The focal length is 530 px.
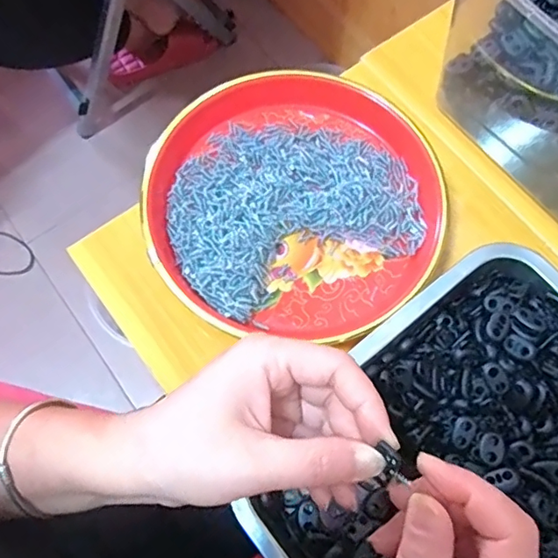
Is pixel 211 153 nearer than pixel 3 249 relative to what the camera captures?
Yes

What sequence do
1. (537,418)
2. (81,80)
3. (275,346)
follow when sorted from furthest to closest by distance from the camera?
1. (81,80)
2. (537,418)
3. (275,346)

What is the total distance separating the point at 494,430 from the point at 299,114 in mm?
287

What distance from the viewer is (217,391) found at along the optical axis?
22.2 centimetres

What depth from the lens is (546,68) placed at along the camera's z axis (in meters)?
0.39

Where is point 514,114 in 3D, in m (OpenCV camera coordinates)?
(0.177, -0.123, 0.397)

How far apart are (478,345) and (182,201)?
239 mm

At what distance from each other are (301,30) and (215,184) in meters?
1.01

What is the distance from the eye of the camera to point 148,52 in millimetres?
1106

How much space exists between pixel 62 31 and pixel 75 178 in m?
0.28

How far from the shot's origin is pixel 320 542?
0.32 meters

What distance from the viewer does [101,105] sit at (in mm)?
1023

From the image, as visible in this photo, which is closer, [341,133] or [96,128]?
[341,133]

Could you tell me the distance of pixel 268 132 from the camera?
1.436ft

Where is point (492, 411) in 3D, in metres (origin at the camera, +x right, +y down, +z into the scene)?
(0.136, 0.085, 0.338)

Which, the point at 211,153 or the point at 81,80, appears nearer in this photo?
the point at 211,153

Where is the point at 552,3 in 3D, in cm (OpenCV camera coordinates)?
(22.0, -22.2, 42.6)

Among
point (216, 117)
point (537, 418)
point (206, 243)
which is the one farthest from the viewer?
point (216, 117)

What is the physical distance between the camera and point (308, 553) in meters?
0.32

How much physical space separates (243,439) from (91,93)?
0.91 m

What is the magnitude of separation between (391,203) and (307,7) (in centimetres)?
101.1

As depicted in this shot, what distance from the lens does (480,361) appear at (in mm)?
348

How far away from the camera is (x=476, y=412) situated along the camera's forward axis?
0.34 meters
